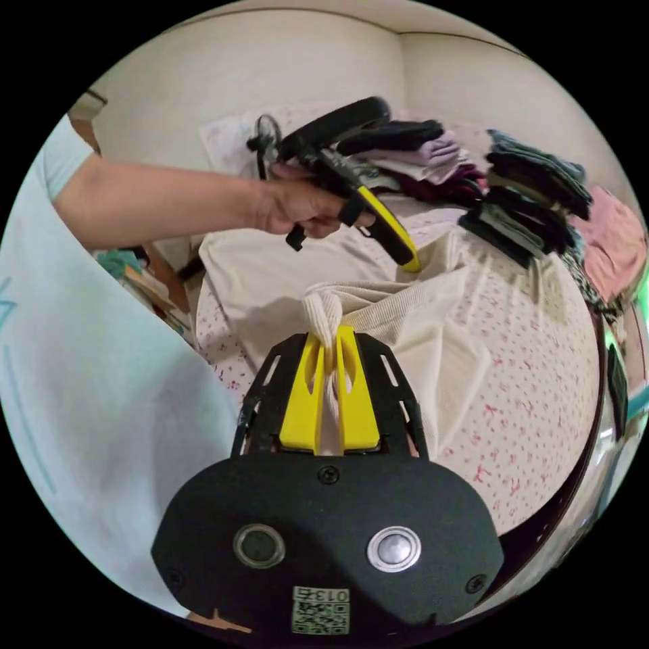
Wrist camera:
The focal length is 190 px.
measured depth of the spot at (275, 418) - 6.5 centimetres.
line length the spot at (240, 367) to the spot at (379, 226) - 25.8 centimetres.
the spot at (449, 197) camera range - 48.9 centimetres.
which farther the spot at (466, 215) or the spot at (240, 367) - The spot at (466, 215).
